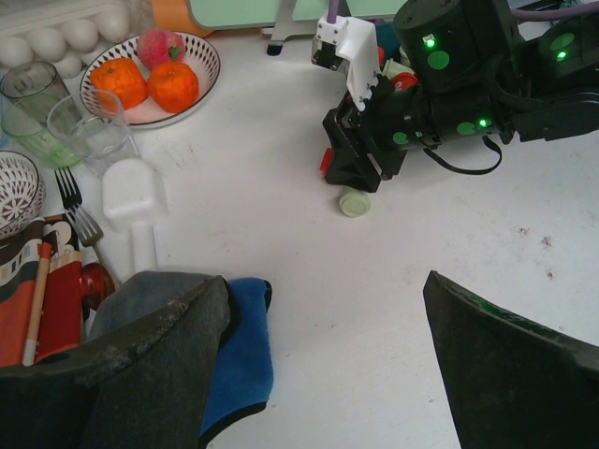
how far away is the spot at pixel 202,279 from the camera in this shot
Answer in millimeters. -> about 378 millimeters
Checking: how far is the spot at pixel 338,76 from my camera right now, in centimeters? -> about 56.6 centimeters
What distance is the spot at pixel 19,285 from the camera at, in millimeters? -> about 387 millimeters
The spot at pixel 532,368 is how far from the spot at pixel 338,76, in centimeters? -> about 55.4 centimeters
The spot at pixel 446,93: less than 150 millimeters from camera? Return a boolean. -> false
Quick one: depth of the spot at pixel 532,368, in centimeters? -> about 7.9 centimeters
